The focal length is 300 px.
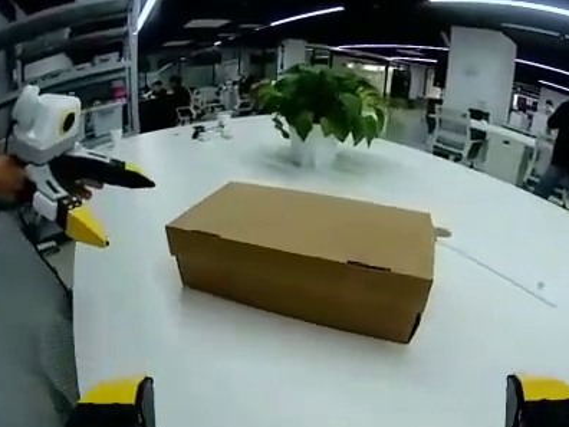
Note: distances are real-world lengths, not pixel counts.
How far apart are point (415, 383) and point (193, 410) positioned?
0.210m

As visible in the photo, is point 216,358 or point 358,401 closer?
point 358,401

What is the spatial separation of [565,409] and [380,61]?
681.2 cm

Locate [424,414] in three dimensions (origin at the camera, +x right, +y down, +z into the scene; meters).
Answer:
(0.119, 0.176, 0.202)

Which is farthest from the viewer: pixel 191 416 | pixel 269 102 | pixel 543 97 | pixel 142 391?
pixel 543 97

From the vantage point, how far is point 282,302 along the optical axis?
0.322 meters

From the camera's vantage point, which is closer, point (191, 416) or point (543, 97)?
point (191, 416)

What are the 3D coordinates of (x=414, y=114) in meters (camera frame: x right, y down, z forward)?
(2.330, -1.904, 5.048)

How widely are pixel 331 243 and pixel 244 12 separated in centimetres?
647.7

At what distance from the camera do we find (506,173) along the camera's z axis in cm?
239.7

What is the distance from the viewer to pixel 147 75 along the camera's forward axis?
600.0 centimetres

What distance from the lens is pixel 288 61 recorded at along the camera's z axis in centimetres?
616.0

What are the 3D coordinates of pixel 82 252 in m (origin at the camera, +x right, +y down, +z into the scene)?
(-0.375, 0.057, 0.465)

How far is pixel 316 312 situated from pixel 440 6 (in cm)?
545.1

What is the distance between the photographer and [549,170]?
189.4 cm

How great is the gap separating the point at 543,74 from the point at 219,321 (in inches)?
257.45

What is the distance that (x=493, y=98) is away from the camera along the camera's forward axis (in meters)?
4.134

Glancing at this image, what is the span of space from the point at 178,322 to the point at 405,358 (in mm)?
255

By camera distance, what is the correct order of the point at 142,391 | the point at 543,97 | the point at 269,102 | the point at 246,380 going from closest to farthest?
the point at 142,391, the point at 246,380, the point at 269,102, the point at 543,97

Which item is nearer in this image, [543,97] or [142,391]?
[142,391]

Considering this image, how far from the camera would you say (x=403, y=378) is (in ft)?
0.794

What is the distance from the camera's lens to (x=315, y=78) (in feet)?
2.298

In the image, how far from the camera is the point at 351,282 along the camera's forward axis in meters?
0.274
